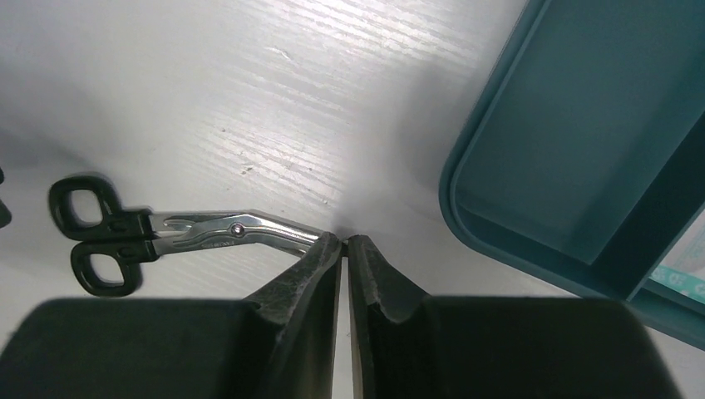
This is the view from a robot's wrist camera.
Check: pixel <586, 273> nearer than 8 centimetres to camera?
No.

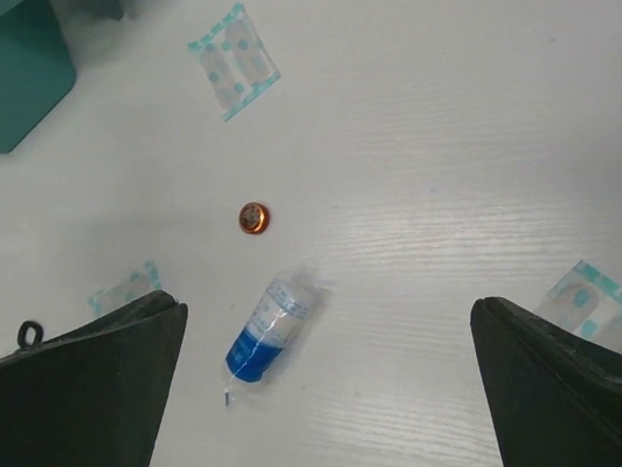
Check: pixel <16, 331> nearer than 70 centimetres to camera?
Yes.

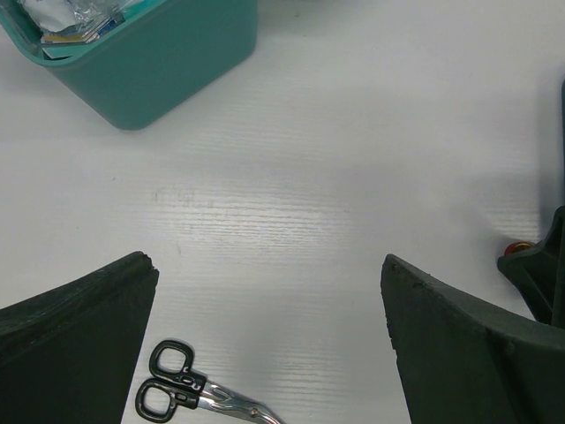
Check: pixel <259, 317> nearer than 66 centimetres to camera?
Yes.

